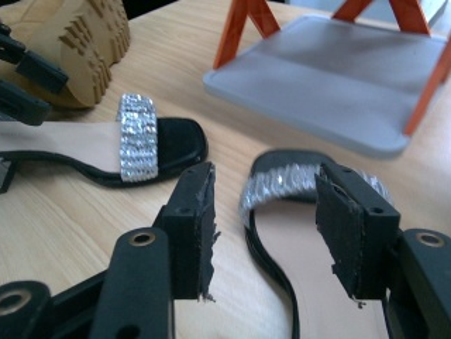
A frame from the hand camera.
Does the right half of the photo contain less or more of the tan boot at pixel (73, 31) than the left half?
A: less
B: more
A
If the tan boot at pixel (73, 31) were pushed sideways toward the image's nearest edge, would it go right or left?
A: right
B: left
B
